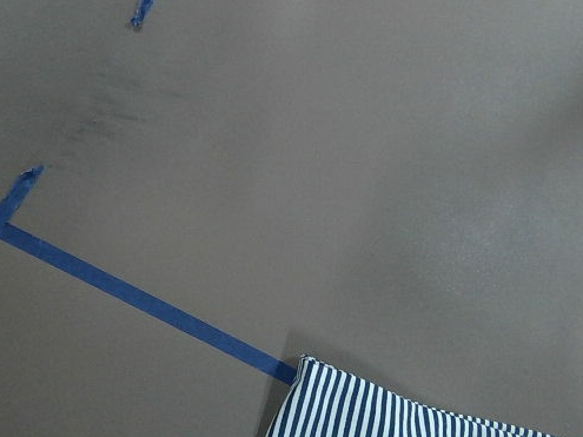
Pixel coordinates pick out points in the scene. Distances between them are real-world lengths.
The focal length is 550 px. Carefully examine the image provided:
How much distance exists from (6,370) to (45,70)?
17.4 centimetres

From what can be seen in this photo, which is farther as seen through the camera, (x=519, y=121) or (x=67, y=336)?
(x=519, y=121)

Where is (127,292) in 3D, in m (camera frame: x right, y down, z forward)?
(-0.093, 0.042, 0.311)

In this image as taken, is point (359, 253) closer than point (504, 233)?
Yes

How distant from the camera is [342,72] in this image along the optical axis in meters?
0.367

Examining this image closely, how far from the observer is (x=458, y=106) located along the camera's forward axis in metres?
0.380

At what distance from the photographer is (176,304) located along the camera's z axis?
0.315m

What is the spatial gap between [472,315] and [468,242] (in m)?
0.047

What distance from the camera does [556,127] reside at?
0.393m

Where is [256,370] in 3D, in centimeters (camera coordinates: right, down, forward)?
(-2.0, 8.8, 31.7)

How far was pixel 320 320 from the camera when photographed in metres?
0.330

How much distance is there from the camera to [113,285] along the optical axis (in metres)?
0.310

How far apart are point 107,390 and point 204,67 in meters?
0.201

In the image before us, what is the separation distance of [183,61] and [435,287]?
214 millimetres

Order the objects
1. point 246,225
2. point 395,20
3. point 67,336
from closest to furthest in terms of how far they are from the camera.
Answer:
point 67,336, point 246,225, point 395,20

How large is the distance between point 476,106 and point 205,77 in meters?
0.187

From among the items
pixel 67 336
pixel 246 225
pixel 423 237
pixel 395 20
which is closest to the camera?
pixel 67 336

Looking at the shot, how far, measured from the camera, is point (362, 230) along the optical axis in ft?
1.139

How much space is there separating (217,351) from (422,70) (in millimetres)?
233

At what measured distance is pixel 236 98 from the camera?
348 mm

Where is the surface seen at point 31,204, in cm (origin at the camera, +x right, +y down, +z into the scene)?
(-14.8, -0.8, 30.9)

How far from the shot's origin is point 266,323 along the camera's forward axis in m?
0.324
